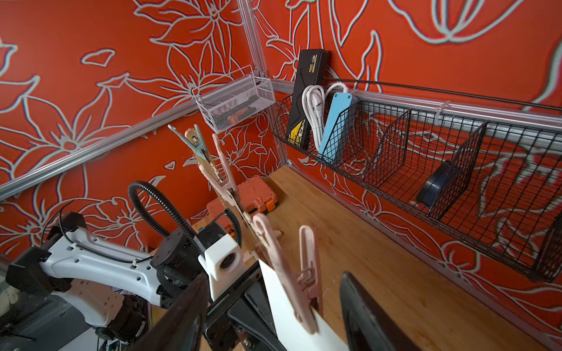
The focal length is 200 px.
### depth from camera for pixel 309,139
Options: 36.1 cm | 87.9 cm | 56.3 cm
56.3 cm

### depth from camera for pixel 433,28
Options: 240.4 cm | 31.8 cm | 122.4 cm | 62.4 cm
31.8 cm

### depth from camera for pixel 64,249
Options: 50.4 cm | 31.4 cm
31.4 cm

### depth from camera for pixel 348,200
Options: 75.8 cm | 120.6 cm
75.8 cm

